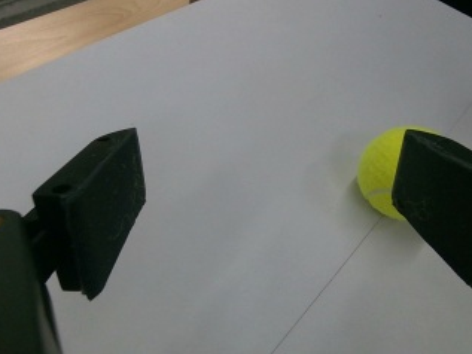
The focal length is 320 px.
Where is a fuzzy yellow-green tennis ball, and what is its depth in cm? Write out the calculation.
Pixel: (381, 153)
Edges: (375, 208), (404, 127)
Size in pixels = sqrt((404 - 375)^2 + (208 - 127)^2) = 86 px
True size: about 5.9 cm
Depth = focal length * true size / size in pixels = 320 * 5.9 / 86 = 22.0 cm
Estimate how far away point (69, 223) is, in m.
0.068
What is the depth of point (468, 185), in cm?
7.5
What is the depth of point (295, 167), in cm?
26.1
